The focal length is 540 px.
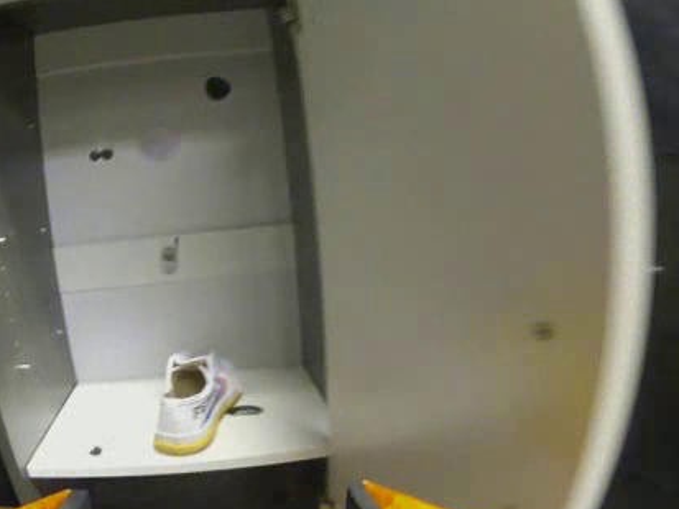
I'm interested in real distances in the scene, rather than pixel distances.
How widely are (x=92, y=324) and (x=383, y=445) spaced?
0.510 meters

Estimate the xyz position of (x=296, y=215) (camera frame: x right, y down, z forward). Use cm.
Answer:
(-5.7, -6.0, 72.9)

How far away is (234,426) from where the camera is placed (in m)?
0.575

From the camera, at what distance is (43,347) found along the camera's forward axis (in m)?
0.575

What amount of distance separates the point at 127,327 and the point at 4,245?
27.6 cm

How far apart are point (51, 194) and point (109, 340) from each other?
0.850 feet

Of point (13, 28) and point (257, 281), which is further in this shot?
point (257, 281)

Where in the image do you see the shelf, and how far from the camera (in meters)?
(109,437), 0.533 meters

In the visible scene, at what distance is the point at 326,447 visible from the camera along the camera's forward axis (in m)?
0.526

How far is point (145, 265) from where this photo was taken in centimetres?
72.1

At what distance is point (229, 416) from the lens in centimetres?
60.3

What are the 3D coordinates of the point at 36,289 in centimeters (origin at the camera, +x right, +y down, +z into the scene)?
(-36.8, 4.9, 58.5)

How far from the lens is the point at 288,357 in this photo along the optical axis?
79.6 cm

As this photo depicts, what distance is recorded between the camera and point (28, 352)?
0.524 metres

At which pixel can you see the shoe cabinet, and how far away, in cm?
(142,199), 70.6 cm

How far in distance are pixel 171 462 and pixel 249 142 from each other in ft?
1.620

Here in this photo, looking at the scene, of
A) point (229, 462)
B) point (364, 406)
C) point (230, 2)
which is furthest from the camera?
point (230, 2)

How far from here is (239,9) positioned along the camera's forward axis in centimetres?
66.6

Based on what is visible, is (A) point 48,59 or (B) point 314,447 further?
(A) point 48,59
